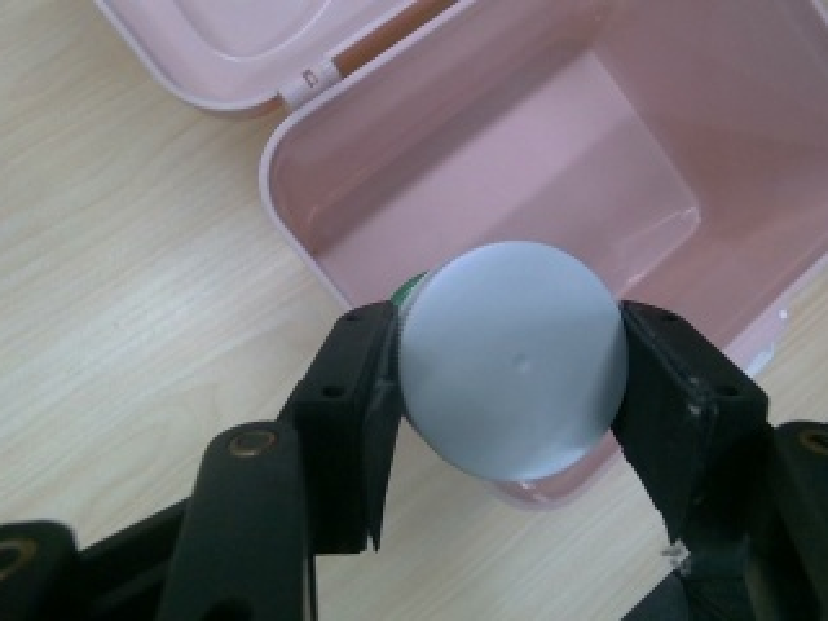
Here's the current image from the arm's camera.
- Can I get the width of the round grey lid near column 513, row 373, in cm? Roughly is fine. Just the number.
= 4
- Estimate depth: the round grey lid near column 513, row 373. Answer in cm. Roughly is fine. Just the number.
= 9
